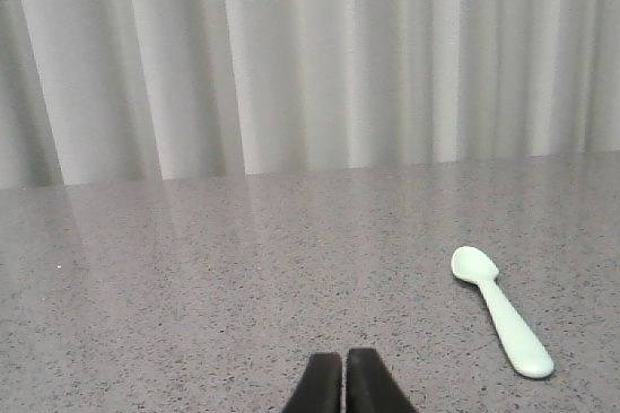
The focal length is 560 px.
Query: Tell me the along-axis distance from the gripper's tips to the spoon at pixel [471, 265]. Use a full sentence.
Result: The forward offset of the spoon at pixel [471, 265] from the gripper's fingertips along the approach axis is 28.7 cm.
Query: Is the spoon at pixel [471, 265] left or right of the gripper, and by how much? Use a full sentence.
Result: The side offset from the fingertips to the spoon at pixel [471, 265] works out to 10.5 cm right.
